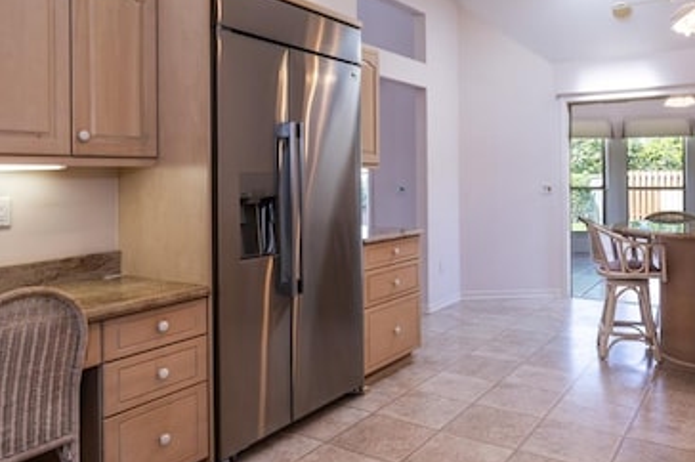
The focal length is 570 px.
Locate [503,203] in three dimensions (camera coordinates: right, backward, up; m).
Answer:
(1.60, -5.76, 0.29)

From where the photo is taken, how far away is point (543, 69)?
5.63 metres

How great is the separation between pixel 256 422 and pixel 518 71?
14.3 feet

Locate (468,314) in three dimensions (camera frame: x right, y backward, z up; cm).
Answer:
(113, -532, -75)

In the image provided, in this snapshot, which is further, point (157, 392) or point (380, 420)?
point (380, 420)

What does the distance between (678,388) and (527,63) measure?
3478 mm

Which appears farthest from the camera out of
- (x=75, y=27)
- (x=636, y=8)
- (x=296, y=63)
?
(x=636, y=8)

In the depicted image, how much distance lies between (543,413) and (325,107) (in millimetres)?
1979

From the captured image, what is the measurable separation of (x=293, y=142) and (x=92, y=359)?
1201mm

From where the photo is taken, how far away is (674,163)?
27.3 ft

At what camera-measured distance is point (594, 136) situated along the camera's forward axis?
867cm

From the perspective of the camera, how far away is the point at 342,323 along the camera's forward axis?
3.20 metres

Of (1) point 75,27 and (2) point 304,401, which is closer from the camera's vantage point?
(1) point 75,27

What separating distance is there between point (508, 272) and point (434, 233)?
40.0 inches

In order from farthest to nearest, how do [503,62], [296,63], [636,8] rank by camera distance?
[503,62] > [636,8] > [296,63]

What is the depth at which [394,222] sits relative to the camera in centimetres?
643

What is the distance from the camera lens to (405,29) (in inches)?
240

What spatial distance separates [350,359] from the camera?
3279 mm

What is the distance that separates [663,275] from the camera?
3619 mm

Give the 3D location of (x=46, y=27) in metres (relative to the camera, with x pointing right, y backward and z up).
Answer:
(-1.11, -2.17, 0.76)

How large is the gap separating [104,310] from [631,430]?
2.46 meters

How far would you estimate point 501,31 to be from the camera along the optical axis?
5.57m

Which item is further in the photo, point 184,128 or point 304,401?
point 304,401
